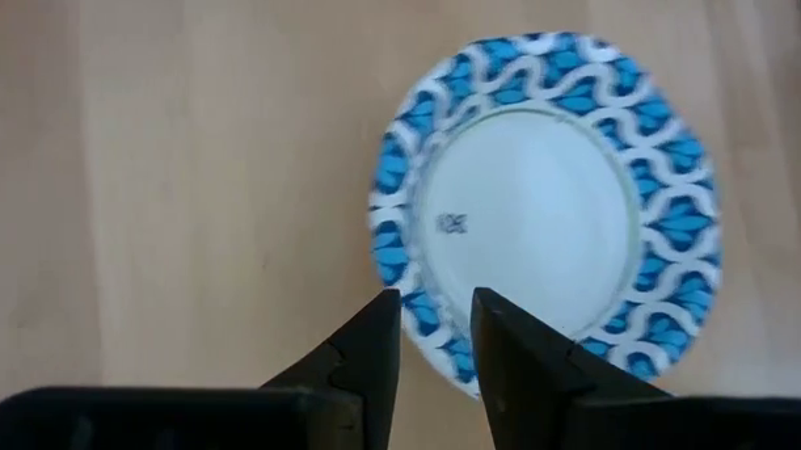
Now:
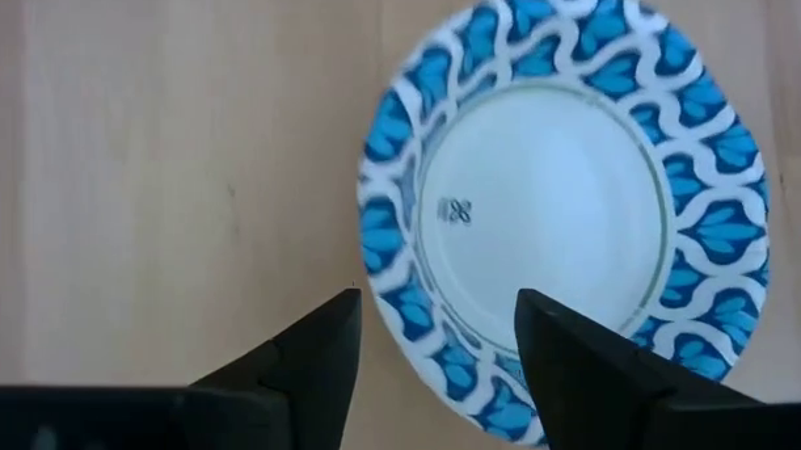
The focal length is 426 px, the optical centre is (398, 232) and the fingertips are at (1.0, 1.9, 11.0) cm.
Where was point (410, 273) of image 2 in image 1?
[417, 282]
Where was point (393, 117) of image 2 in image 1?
[393, 154]
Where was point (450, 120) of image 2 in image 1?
[441, 147]
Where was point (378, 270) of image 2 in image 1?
[392, 282]
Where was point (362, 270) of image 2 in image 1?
[380, 283]
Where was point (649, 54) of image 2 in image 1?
[604, 78]
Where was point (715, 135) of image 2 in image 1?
[666, 142]
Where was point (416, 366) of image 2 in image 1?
[428, 357]
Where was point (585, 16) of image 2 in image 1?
[546, 52]
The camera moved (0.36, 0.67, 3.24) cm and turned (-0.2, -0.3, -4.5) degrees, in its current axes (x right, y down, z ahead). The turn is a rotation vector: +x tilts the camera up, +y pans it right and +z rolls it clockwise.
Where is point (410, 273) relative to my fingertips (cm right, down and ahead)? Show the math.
Same point in image 1: (417, 282)
Lens distortion: small
Without the rotation = (417, 282) rotated by (0.2, 0.3, 4.5) degrees = (415, 282)
Parallax in y = 282 - 273 = 9 px, too small to triangulate
Estimated depth ≈ 14.9 cm
Right of the camera = (x - centre x) · depth / focal length = (410 - 398) · 14.9 / 426 = 0.4 cm
Down from the camera = (y - centre y) · depth / focal length = (273 - 232) · 14.9 / 426 = 1.4 cm
From the fingertips = (right, down, depth) - fingertips = (0.4, 1.4, 14.9) - (1.0, 1.9, 11.0) = (-0.6, -0.5, 3.9) cm
Is that point where the fingertips would close? no
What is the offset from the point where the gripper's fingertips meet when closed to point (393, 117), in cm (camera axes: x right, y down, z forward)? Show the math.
Same point in image 1: (393, 154)
Lens distortion: small
Without the rotation = (393, 154) rotated by (0.2, 0.3, 4.5) degrees = (401, 152)
Parallax in y = 152 - 117 = 35 px
Pixels from centre = 152 - 232 = -80 px
Depth = (focal length · move down - pixels from centre · move ahead) / parallax = (426 · 0.67 - (-80) · 3.24) / 35 = (285.42 - (-259.2)) / 35 = 544.62 / 35 = 15.6 cm
Right of the camera = (x - centre x) · depth / focal length = (393 - 398) · 15.6 / 426 = -0.2 cm
Down from the camera = (y - centre y) · depth / focal length = (117 - 232) · 15.6 / 426 = -4.2 cm
From the fingertips = (right, down, depth) - fingertips = (-0.2, -4.2, 15.6) - (1.0, 1.9, 11.0) = (-1.2, -6.1, 4.6) cm
Is that point where the fingertips would close? no
